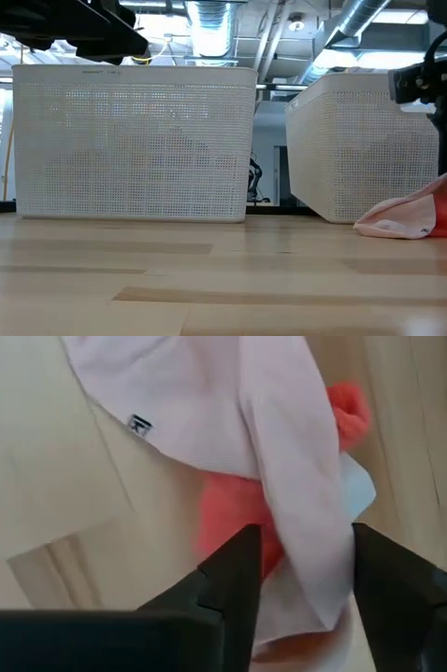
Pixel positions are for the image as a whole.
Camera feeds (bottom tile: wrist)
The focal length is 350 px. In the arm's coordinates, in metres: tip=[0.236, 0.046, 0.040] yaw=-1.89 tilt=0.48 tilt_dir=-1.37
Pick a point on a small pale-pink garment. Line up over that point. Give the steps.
Small pale-pink garment: at (241, 402)
Spot straight below the gripper: (302, 538)
Error right in the image ≈ -0.018 m
Error up in the image ≈ 0.041 m
Image right, in the arm's axes = (cos(yaw), sin(yaw)) = (cos(-1.89), sin(-1.89)) = (-0.314, -0.949)
Image up, in the arm's axes = (-sin(yaw), cos(yaw)) = (0.949, -0.314)
Move = error right × image right + error up × image up = -0.018 × (-0.314, -0.949) + 0.041 × (0.949, -0.314) = (0.045, 0.004) m
Target = tip + move = (0.236, 0.046) + (0.045, 0.004) = (0.281, 0.050) m
Distance to move = √(0.045² + 0.004²) = 0.045 m
Lined up before the move (within 0.02 m)? 0.045 ≥ 0.02, so no
